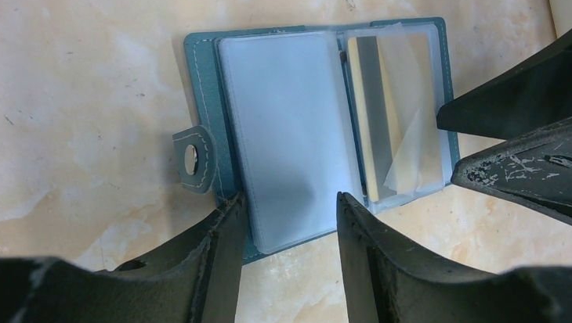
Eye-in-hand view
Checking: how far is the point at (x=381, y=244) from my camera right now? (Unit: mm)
Roughly 89 mm.
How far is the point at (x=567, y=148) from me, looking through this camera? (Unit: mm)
The point at (x=567, y=148) sits about 127 mm away.
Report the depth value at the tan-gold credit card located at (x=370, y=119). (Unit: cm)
I'd say 18 cm.
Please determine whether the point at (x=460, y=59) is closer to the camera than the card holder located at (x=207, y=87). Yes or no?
no
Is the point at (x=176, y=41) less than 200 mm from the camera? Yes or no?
yes
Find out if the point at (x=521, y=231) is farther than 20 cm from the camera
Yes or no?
yes
